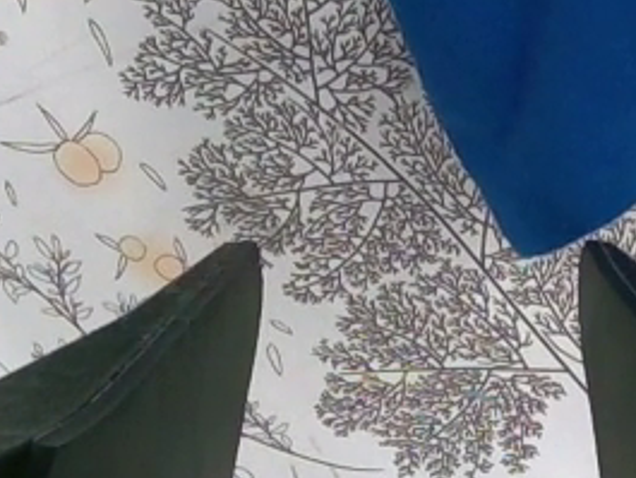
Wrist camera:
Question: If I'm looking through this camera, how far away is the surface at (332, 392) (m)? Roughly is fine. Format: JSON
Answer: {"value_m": 0.23}

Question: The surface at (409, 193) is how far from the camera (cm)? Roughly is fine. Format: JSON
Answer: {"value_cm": 20}

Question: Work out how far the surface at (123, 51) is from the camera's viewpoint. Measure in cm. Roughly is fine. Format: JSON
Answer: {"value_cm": 19}

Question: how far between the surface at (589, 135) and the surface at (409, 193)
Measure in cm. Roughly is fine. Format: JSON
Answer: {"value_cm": 6}

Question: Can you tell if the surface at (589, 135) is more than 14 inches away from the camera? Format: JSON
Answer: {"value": false}

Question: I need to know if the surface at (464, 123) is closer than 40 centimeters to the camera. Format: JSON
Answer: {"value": true}

